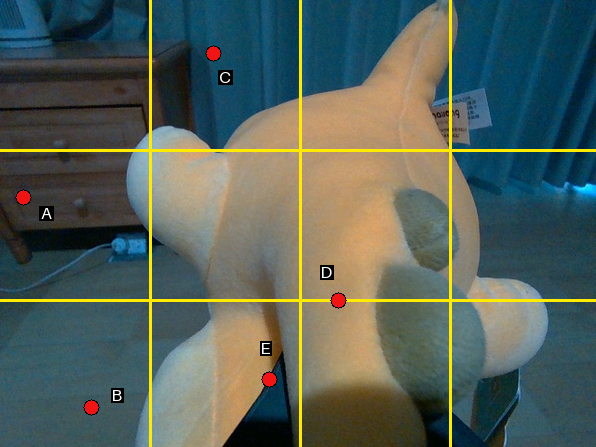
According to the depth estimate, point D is 6.4 centimeters from the camera.
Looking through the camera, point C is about 117.0 centimeters away.
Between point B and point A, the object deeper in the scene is point A.
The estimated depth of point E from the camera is 7.4 centimeters.
